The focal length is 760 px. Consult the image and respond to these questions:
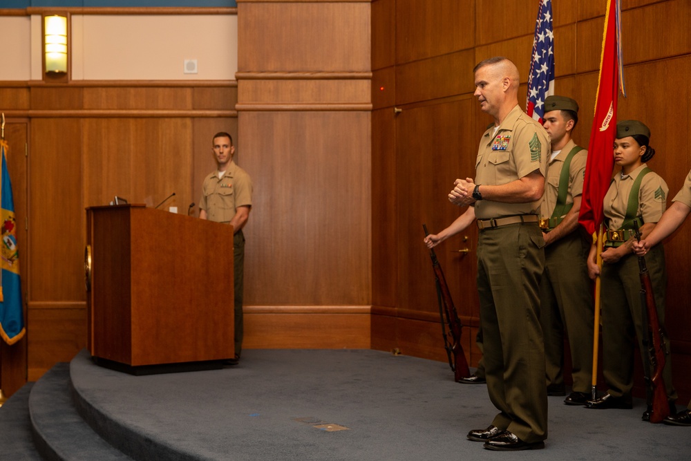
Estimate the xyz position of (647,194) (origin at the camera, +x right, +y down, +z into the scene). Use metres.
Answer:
(1.44, -0.17, 3.64)

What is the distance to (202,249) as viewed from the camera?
4.83 meters

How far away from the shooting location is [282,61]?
20.1 ft

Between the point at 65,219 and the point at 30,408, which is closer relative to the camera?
the point at 30,408

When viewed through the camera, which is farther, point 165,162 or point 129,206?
point 165,162

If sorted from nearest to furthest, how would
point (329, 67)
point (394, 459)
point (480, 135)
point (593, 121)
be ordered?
point (394, 459), point (593, 121), point (480, 135), point (329, 67)

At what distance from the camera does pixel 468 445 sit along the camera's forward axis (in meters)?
2.95

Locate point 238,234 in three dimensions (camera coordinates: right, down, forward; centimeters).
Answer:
(-75, 3, 536)

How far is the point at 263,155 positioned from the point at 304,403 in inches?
108

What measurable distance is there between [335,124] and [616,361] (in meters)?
3.15

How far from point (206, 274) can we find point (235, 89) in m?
2.16

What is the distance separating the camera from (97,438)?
143 inches

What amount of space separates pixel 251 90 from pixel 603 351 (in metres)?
3.54

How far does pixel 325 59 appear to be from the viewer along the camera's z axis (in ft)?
20.1

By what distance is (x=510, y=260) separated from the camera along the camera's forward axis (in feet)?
9.40

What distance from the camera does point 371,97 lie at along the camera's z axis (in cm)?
611

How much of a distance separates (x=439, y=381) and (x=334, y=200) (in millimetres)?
2083

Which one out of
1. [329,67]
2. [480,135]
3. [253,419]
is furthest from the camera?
[329,67]

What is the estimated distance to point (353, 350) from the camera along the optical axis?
5922mm

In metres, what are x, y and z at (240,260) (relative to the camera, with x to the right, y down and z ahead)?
(-0.74, 0.21, 5.37)

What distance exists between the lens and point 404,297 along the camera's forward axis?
19.0 ft

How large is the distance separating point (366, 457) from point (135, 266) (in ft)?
7.55

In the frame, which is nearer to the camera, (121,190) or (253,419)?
(253,419)
